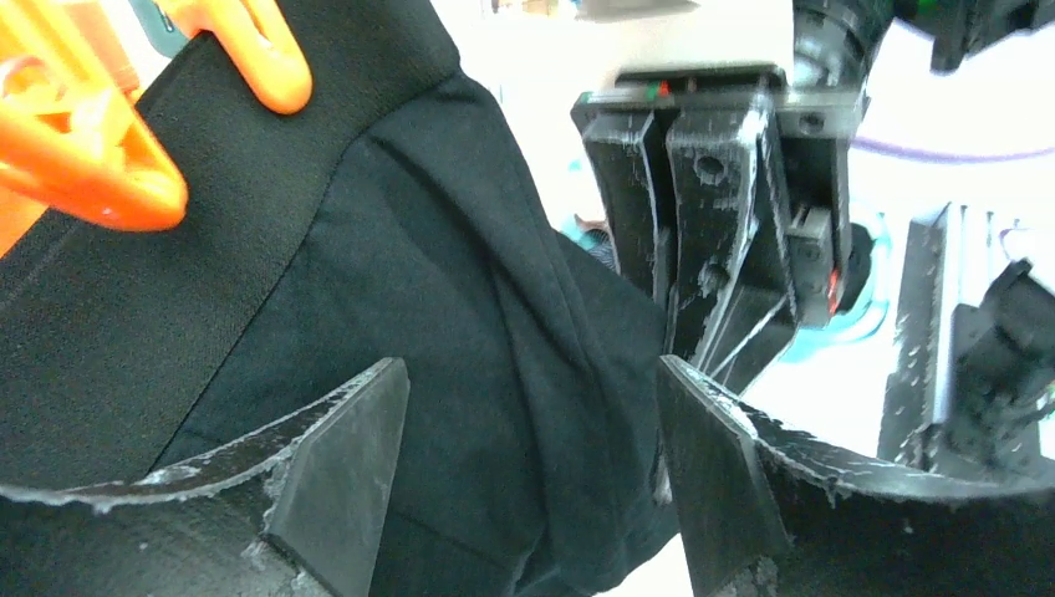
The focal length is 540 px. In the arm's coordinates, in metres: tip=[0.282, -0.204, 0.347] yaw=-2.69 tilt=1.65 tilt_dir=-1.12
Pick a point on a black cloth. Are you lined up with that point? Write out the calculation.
Black cloth: pixel (411, 311)
Spot straight below the gripper: (528, 366)
Offset right in the image ~ -0.028 m
Offset up in the image ~ 0.002 m
Image right, in the arm's axes = (cos(yaw), sin(yaw)) = (cos(-2.69), sin(-2.69)) = (-0.900, -0.436)
Image up, in the arm's axes = (-sin(yaw), cos(yaw)) = (0.436, -0.900)
Move = offset right * image right + offset up * image up = -0.028 * (-0.900, -0.436) + 0.002 * (0.436, -0.900) = (0.026, 0.010) m
New position = tip + move = (0.282, -0.204) + (0.026, 0.010) = (0.308, -0.194) m
Length of the move = sqrt(0.026**2 + 0.010**2) = 0.028 m
Lined up (within 0.02 m)? 0.028 >= 0.02, so no
